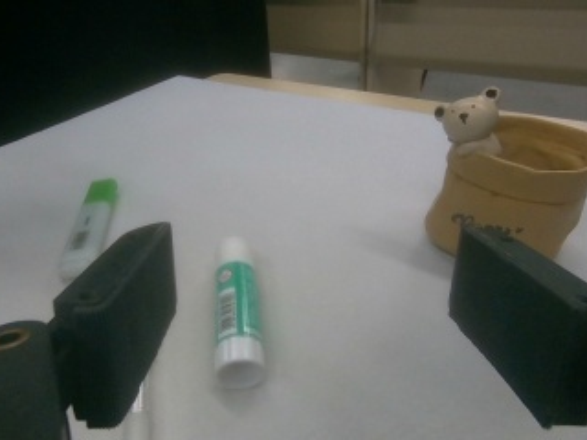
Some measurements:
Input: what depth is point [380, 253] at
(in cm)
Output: 27.6 centimetres
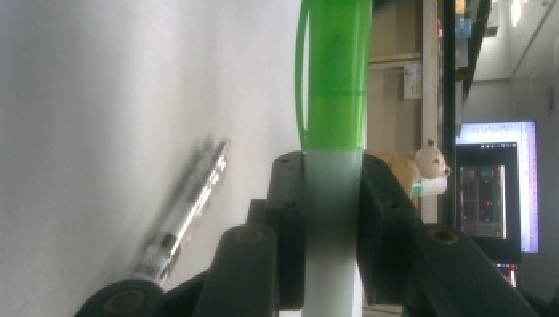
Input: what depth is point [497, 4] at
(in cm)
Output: 376.7 centimetres
